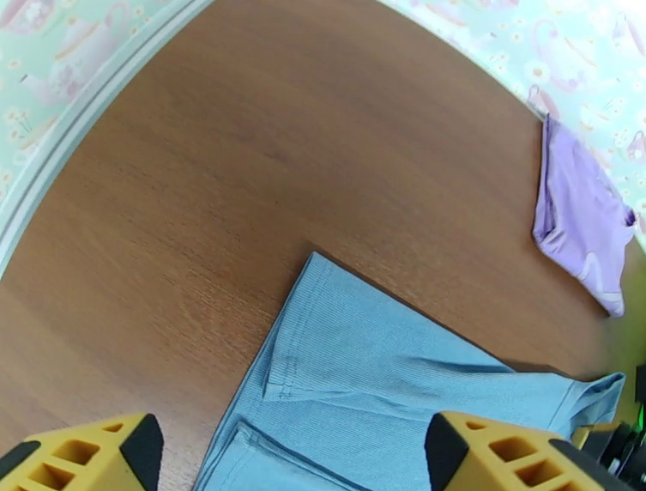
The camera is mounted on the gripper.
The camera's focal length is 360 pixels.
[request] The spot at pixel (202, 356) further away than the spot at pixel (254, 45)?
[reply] no
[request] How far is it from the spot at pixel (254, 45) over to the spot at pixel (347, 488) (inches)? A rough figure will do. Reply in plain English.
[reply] approx 15 inches
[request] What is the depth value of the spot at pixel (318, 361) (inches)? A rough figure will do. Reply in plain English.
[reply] I'd estimate 10 inches.
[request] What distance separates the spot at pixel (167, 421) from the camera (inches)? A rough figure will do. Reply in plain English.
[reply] 8 inches from the camera.
